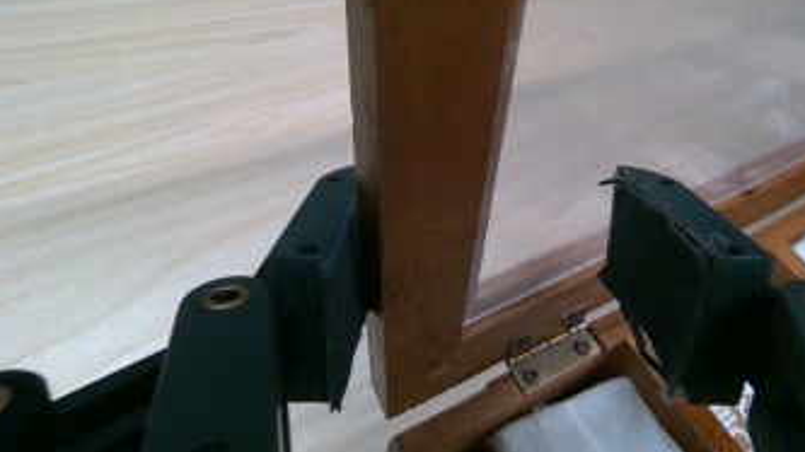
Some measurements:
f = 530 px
<question>Work out how far the hinge at (x=559, y=346) is from the camera's viewpoint. A rough figure will do. Spell it out.</question>
<answer>Thirteen centimetres</answer>
<question>What's the grasp width for the hinge at (x=559, y=346)? A rough figure will do. Spell it out.</question>
<answer>One centimetre</answer>
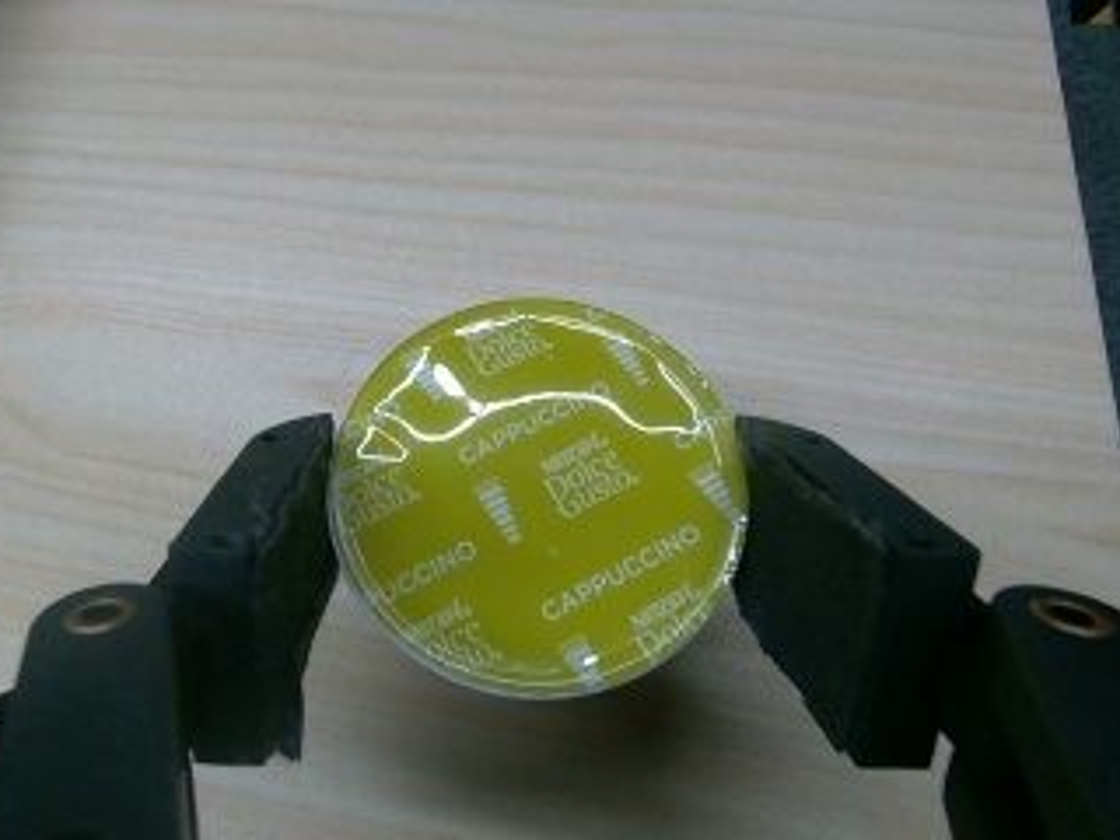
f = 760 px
<question>Work out how far the yellow-green Dolce Gusto cappuccino capsule is from the camera's viewpoint. A rough figure will do. Spell it out.</question>
<answer>Eight centimetres</answer>
<question>What's the grasp width for the yellow-green Dolce Gusto cappuccino capsule? A rough figure will do. Spell it out.</question>
<answer>Five centimetres</answer>
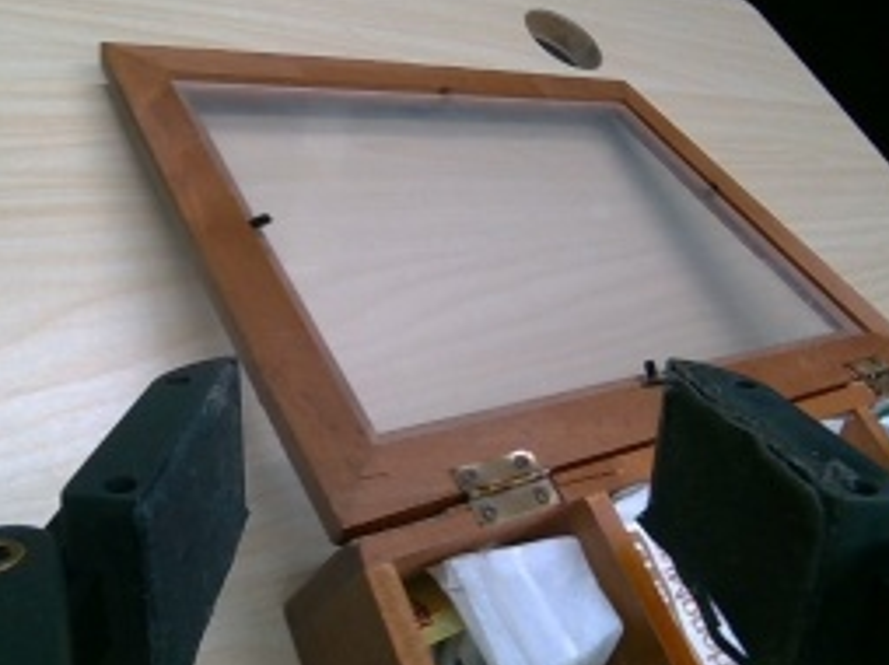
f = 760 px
<question>Work out how far the box is from the camera's viewpoint. A rough figure will do. Spell it out.</question>
<answer>Thirty centimetres</answer>
